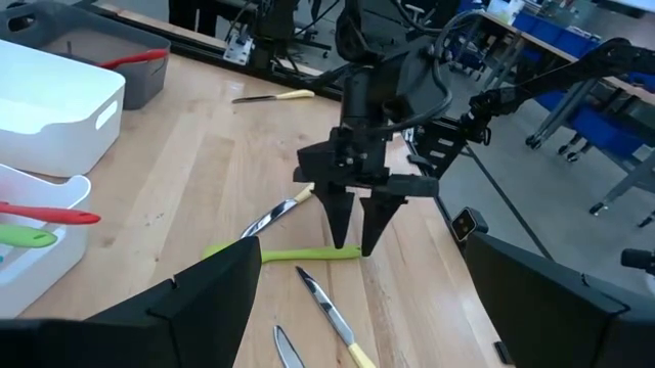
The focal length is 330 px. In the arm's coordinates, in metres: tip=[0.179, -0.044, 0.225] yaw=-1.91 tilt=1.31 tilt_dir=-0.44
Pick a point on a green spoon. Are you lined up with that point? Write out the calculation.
Green spoon: pixel (22, 236)
Where the gripper would land if lowered vertically: below the image
Offset right in the image ≈ -0.168 m
Offset up in the image ≈ 0.070 m
Image right, in the arm's axes = (cos(yaw), sin(yaw)) = (cos(-1.91), sin(-1.91)) = (-0.333, -0.943)
Image up, in the arm's axes = (-sin(yaw), cos(yaw)) = (0.943, -0.333)
Move = offset right × image right + offset up × image up = -0.168 × (-0.333, -0.943) + 0.070 × (0.943, -0.333) = (0.122, 0.135) m
New position = tip + move = (0.179, -0.044) + (0.122, 0.135) = (0.301, 0.091) m
Length of the move = √(0.122² + 0.135²) = 0.182 m
Lined up (within 0.02 m)? 0.182 ≥ 0.02, so no
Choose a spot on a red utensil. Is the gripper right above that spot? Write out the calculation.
Red utensil: pixel (64, 216)
Where the gripper would land if lowered vertically: below the image
Offset right in the image ≈ -0.154 m
Offset up in the image ≈ 0.088 m
Image right, in the arm's axes = (cos(yaw), sin(yaw)) = (cos(-1.91), sin(-1.91)) = (-0.333, -0.943)
Image up, in the arm's axes = (-sin(yaw), cos(yaw)) = (0.943, -0.333)
Move = offset right × image right + offset up × image up = -0.154 × (-0.333, -0.943) + 0.088 × (0.943, -0.333) = (0.134, 0.116) m
New position = tip + move = (0.179, -0.044) + (0.134, 0.116) = (0.313, 0.072) m
Length of the move = √(0.134² + 0.116²) = 0.177 m
Lined up (within 0.02 m)? 0.177 ≥ 0.02, so no
